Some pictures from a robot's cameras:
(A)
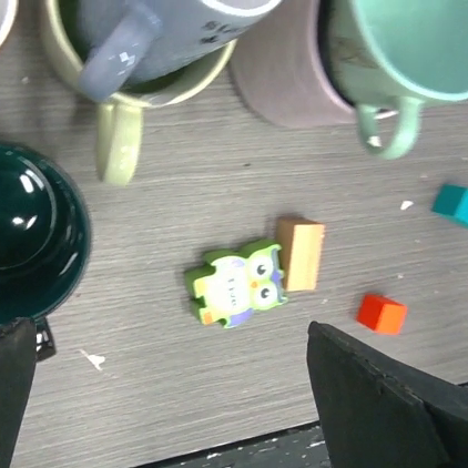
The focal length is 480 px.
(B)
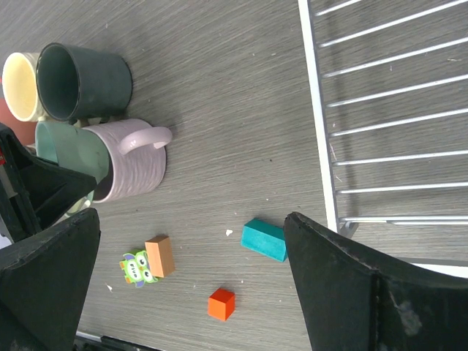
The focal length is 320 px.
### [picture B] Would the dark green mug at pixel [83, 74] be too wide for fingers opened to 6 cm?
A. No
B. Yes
B. Yes

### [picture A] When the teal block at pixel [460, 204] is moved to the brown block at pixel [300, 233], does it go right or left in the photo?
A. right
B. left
B. left

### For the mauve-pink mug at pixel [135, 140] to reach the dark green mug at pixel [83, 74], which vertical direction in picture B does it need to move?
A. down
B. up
B. up

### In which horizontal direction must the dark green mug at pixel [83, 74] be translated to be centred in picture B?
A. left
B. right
B. right

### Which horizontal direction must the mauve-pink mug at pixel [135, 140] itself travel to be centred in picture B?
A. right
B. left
A. right

